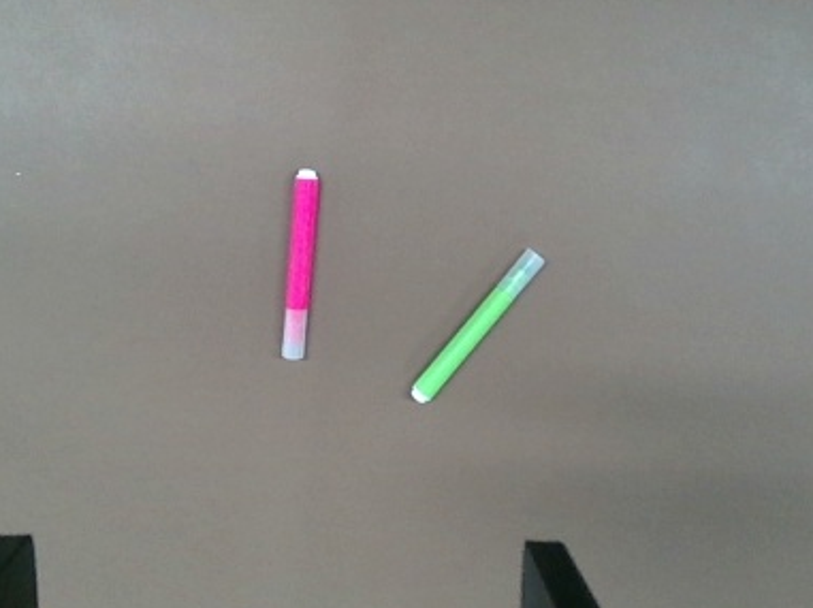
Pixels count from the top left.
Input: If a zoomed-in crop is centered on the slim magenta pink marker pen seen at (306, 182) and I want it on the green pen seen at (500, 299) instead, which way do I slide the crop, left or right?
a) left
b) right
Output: b
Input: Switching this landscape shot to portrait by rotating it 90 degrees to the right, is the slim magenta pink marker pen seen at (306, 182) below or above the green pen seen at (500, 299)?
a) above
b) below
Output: a
